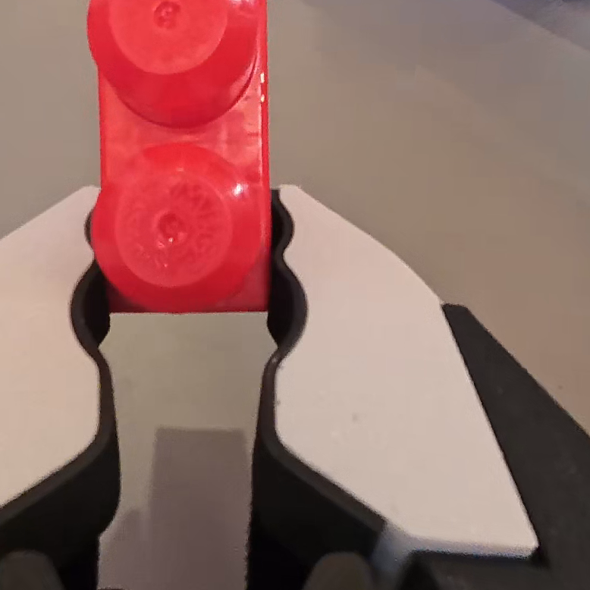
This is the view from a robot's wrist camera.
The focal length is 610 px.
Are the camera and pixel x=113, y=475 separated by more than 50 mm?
Yes.

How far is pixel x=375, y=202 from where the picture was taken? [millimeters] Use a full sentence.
Relative to the camera, pixel x=375, y=202 sits at a depth of 292 mm.

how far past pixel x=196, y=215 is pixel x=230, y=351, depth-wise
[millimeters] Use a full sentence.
The extra depth of pixel x=230, y=351 over pixel x=196, y=215 is 152 mm.

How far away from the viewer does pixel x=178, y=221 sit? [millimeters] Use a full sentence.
The distance from the camera to pixel x=178, y=221 is 89 mm.

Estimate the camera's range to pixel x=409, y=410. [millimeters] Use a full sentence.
Seen from the camera, pixel x=409, y=410 lies at a depth of 81 mm.

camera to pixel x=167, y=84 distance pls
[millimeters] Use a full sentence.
Measured from the camera, pixel x=167, y=84 is 88 mm away.

